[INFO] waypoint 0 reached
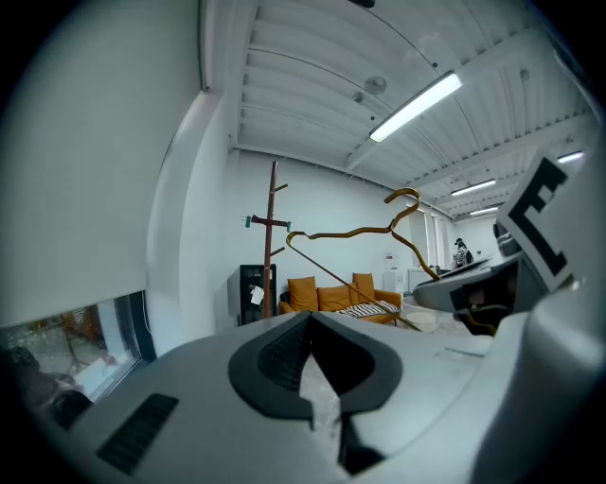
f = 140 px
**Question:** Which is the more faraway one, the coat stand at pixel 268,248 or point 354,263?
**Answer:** point 354,263

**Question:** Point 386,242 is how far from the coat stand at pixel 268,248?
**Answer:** ~2.74 meters

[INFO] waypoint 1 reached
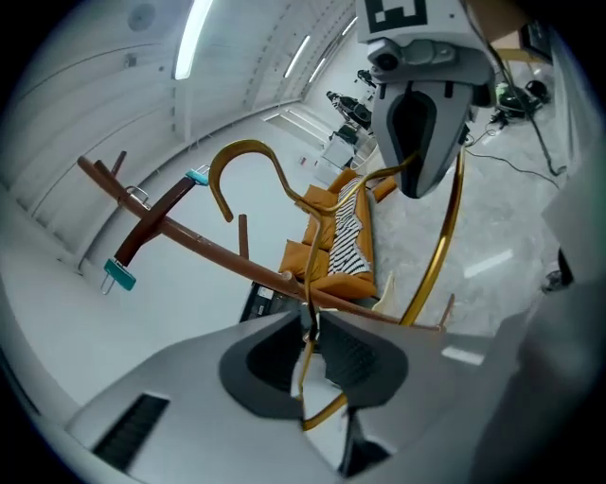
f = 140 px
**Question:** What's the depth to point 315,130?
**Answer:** ~3.86 meters

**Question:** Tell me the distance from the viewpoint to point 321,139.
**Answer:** ~3.68 meters

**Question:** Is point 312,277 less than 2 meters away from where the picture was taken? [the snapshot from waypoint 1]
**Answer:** yes

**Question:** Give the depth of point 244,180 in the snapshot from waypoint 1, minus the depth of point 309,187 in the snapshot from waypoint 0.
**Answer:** -0.52 meters

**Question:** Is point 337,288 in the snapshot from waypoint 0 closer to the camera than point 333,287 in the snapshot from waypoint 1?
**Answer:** no

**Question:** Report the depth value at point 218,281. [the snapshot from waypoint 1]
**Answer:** ~1.15 meters

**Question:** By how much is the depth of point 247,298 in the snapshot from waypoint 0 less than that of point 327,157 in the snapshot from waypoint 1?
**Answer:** 1.60 meters

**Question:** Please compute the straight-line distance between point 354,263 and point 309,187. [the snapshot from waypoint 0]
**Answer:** ~1.51 meters

